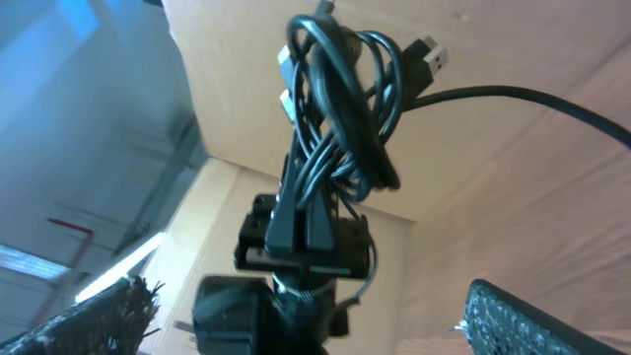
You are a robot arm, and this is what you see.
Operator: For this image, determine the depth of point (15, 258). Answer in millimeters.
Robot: 2521
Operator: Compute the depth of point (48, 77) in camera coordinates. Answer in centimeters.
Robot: 209.6
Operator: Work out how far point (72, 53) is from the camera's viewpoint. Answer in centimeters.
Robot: 213.7
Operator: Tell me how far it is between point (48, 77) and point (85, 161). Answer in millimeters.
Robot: 818
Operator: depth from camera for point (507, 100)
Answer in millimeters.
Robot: 588
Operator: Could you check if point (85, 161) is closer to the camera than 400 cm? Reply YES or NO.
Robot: YES
